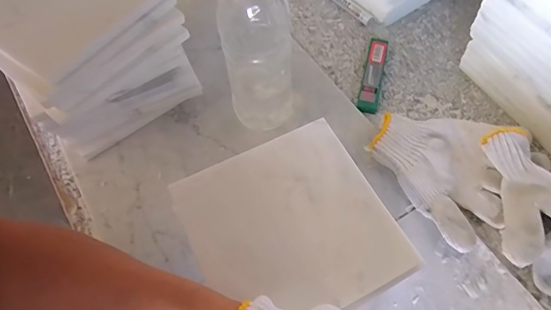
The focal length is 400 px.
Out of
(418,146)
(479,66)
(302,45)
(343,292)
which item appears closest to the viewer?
(343,292)

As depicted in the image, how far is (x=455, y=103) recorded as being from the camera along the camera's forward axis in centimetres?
47.2

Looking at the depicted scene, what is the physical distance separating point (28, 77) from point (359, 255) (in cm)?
30.9

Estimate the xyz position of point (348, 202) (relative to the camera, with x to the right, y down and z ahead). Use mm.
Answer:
(61, 39, 329)

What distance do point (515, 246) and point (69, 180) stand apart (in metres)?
0.447

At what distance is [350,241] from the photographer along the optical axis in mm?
313

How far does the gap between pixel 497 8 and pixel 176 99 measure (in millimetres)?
357

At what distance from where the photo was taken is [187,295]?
0.831ft

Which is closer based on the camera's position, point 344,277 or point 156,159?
point 344,277

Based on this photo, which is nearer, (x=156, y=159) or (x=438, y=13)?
(x=156, y=159)

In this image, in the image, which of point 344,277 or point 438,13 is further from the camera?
point 438,13

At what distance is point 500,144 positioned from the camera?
1.265 feet

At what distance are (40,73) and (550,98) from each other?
47.8cm

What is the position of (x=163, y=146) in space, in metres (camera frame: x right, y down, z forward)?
(-0.124, -0.010, 0.451)

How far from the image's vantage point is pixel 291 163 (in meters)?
0.350

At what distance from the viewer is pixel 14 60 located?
35.2 centimetres

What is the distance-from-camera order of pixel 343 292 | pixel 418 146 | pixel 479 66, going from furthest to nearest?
pixel 479 66
pixel 418 146
pixel 343 292

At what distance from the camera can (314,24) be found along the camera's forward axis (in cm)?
55.1

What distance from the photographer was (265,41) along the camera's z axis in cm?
35.1

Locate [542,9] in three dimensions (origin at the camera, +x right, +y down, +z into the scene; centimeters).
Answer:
(24.8, -13.6, 36.4)

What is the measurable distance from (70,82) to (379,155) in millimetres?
295

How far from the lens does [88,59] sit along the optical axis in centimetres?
35.2
